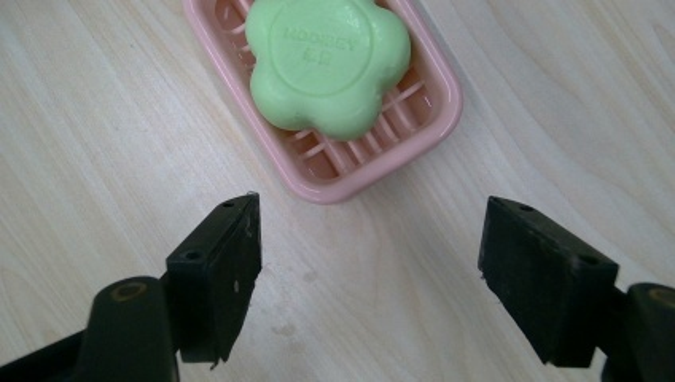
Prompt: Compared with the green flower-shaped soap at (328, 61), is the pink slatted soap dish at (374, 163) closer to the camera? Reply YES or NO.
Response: NO

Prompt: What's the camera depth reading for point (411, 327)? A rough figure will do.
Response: about 18cm

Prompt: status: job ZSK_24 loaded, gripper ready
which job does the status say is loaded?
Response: the loaded job is ZSK_24.

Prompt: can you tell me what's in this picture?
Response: a green flower-shaped soap sits in a pink slatted dish on a light wood-look surface, with two black gripper fingers in front of it.

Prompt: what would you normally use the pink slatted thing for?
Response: holding soap so it drains

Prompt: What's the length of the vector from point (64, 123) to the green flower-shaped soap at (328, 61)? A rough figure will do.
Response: about 17cm

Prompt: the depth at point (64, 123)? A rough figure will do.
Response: about 19cm

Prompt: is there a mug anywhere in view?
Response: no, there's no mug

